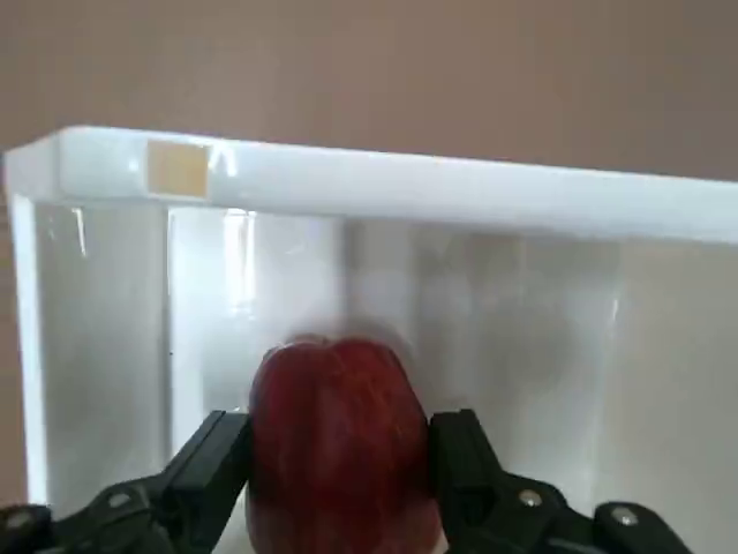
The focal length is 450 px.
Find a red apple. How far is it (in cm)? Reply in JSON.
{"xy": [339, 484], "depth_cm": 11.4}
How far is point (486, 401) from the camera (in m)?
0.203
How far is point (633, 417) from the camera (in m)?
0.199
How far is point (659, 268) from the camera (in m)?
0.198
